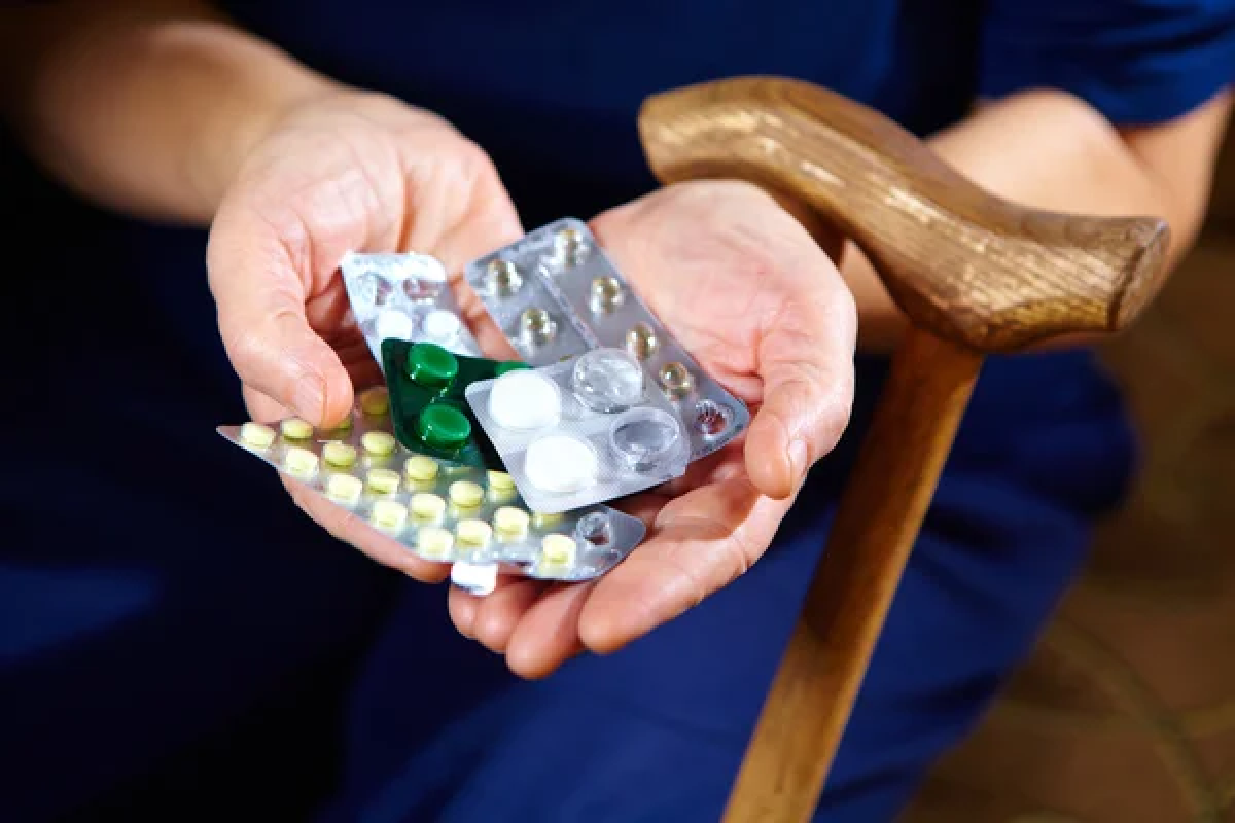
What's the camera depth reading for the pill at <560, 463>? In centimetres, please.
approx. 45.1 centimetres
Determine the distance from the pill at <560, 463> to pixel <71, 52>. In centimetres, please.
approx. 25.1 centimetres
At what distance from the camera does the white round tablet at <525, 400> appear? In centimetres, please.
approx. 46.4 centimetres
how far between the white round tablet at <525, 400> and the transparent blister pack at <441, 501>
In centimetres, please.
approx. 3.6 centimetres
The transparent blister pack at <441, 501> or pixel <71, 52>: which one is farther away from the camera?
pixel <71, 52>
